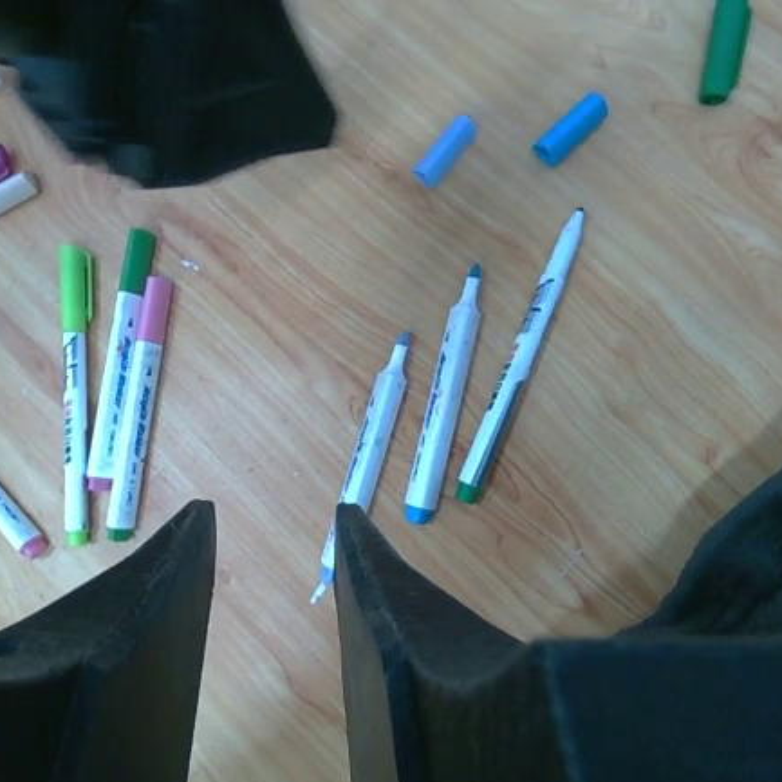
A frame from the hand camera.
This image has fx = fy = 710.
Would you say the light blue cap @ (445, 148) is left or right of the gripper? Right
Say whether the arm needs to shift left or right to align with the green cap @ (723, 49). Right
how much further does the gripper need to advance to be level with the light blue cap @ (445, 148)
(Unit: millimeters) 201 mm
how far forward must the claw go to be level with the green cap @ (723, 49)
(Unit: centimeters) 21.3 cm
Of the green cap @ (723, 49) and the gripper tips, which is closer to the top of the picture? The green cap @ (723, 49)
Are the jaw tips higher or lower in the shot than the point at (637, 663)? Higher
